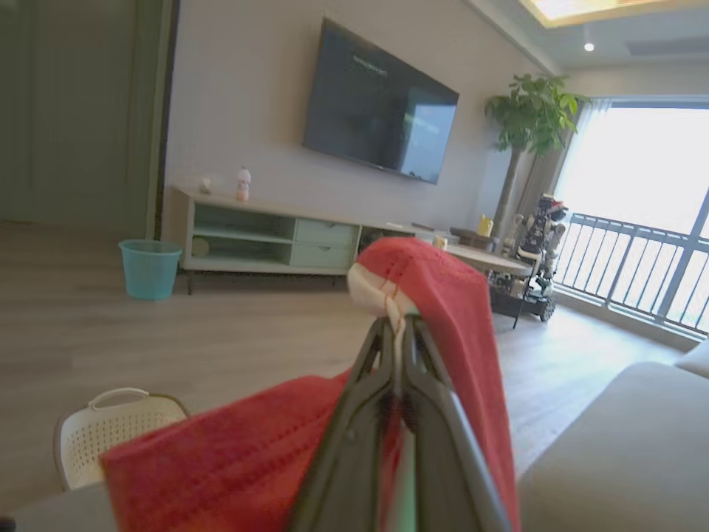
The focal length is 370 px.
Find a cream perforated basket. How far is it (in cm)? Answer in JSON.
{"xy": [98, 427], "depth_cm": 76.7}
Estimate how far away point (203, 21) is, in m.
1.695
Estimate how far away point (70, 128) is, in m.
2.020
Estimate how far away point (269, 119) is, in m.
2.019
